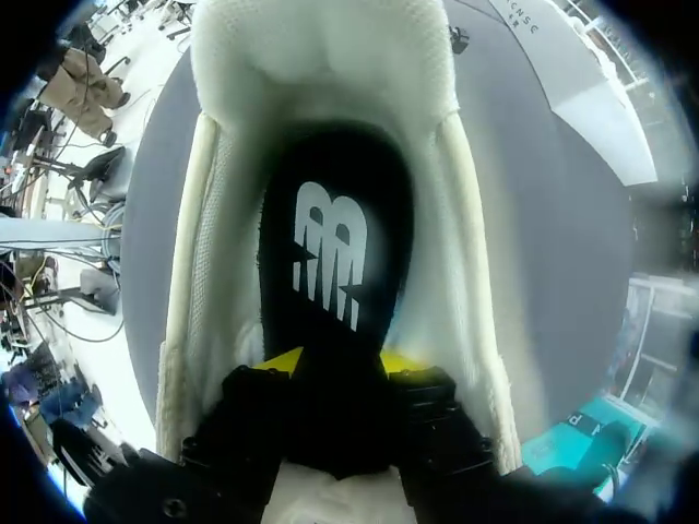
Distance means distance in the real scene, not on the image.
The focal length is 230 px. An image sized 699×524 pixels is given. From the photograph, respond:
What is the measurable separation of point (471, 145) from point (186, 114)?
21.3 centimetres

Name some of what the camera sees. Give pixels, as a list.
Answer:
- black insole (334,247)

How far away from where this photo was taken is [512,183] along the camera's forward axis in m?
0.129

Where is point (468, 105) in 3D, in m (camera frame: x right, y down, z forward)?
(0.095, -0.121, 0.125)

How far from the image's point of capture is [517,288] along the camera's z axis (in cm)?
13.3

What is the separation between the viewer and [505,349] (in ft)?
0.446

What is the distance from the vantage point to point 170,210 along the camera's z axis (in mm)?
123

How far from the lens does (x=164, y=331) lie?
12.8cm

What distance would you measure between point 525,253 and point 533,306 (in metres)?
0.044

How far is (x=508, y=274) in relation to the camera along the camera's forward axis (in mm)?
132

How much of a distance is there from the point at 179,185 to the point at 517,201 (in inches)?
9.47

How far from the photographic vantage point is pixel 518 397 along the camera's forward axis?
14.0cm

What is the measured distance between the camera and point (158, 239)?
0.124 metres

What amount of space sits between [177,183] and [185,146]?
29 mm

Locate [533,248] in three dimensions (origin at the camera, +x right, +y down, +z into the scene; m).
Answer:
(0.147, -0.012, 0.132)
